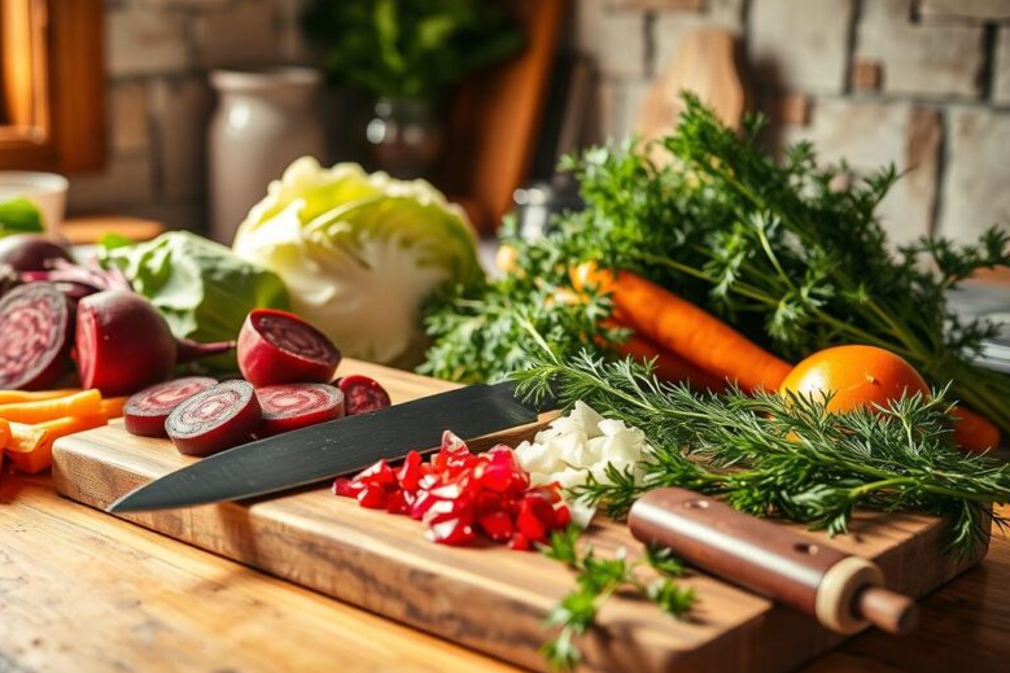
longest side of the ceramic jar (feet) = 0.6
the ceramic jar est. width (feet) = 0.4
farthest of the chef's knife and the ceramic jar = ceramic jar
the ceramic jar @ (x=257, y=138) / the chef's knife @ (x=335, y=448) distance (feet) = 3.2
